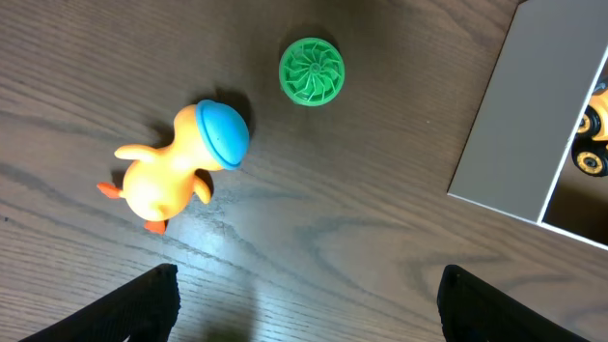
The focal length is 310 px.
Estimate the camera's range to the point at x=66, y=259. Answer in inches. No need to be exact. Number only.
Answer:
10
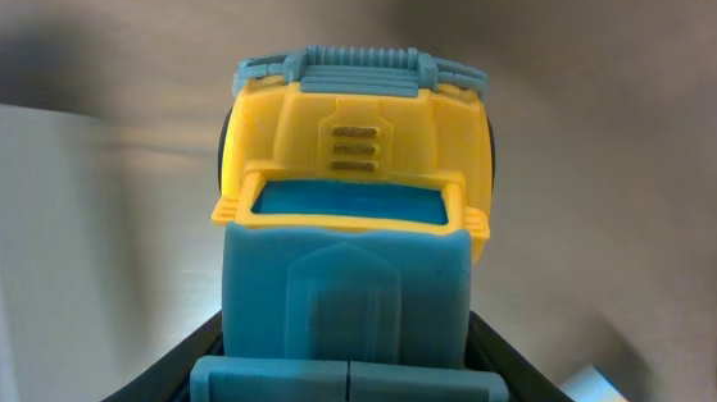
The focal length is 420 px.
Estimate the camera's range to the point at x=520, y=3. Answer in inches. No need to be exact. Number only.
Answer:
10
